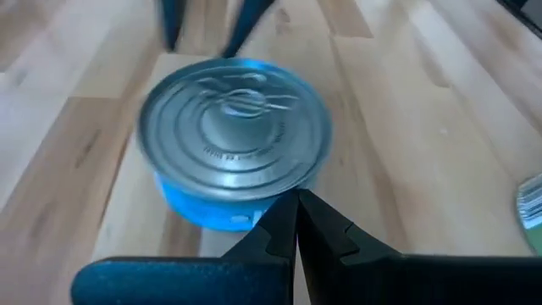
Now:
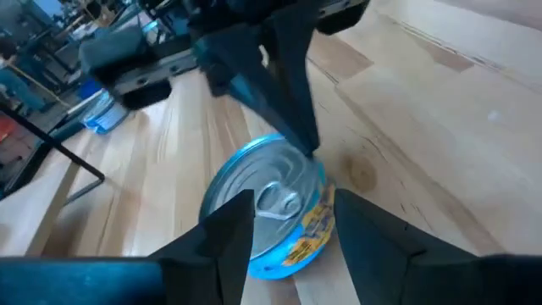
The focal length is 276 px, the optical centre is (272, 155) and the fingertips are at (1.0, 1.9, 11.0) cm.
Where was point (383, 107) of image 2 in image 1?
[363, 76]
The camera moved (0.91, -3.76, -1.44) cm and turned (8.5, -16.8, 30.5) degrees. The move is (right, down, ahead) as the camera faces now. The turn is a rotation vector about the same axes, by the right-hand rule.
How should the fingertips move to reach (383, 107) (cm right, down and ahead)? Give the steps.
Match in image 1: (363, 76)
Lens distortion: small
Corrected for the turn = (363, 76) rotated by (-8.5, 16.8, -30.5) degrees = (404, 51)
Disparity in y = 51 - 107 = -56 px
Pixels from centre = 51 - 155 = -104 px
Depth = (focal length * move down - pixels from centre * move ahead) / disparity = (276 * (-3.76) - (-104) * (-1.44)) / (-56) = (-1037.76 - 149.76) / (-56) = -1187.52 / (-56) = 21.2 cm
Right of the camera = (x - centre x) * depth / focal length = (383 - 272) * 21.2 / 276 = 8.5 cm
Down from the camera = (y - centre y) * depth / focal length = (107 - 155) * 21.2 / 276 = -3.7 cm
From the fingertips = (right, down, depth) - fingertips = (8.5, -3.7, 21.2) - (1.0, 1.9, 11.0) = (7.5, -5.6, 10.2) cm
Between the fingers? no
